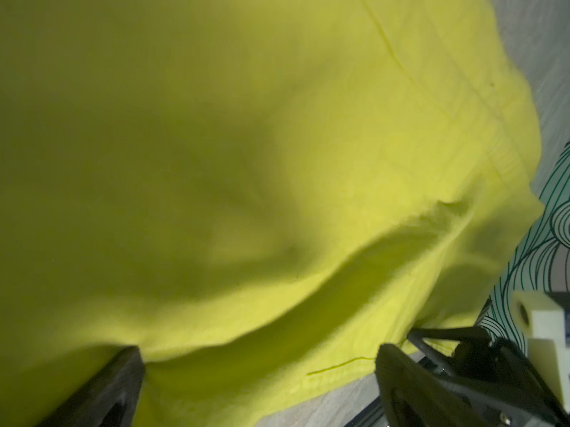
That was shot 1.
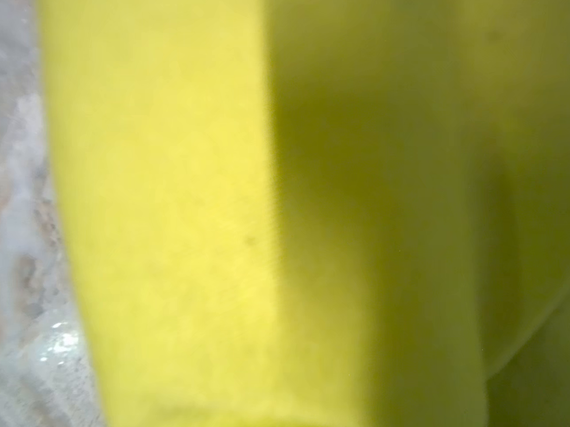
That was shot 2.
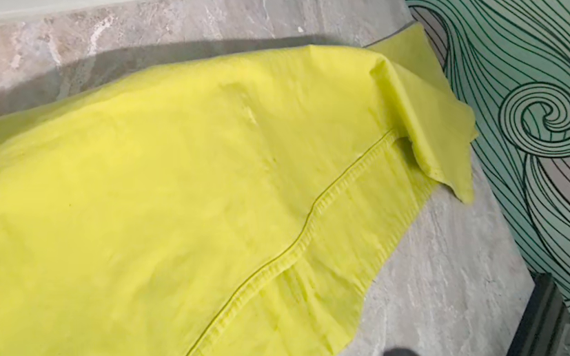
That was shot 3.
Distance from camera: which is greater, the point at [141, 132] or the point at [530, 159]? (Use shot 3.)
the point at [530, 159]
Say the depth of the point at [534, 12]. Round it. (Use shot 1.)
0.20 meters
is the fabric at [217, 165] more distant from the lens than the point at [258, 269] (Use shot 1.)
no
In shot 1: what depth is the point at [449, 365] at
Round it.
0.30 meters
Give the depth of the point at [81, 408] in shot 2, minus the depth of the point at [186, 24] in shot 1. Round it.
0.06 meters
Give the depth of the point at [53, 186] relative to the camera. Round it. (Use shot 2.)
0.12 meters
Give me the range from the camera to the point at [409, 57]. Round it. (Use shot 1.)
0.11 meters
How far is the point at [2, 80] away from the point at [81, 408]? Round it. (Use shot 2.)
0.12 meters
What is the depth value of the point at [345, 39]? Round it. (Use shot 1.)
0.09 meters
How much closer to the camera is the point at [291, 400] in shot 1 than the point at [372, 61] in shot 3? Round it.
0.43 meters
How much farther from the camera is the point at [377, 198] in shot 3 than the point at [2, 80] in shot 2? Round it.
0.45 meters
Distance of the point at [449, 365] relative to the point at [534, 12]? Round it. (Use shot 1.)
0.32 meters
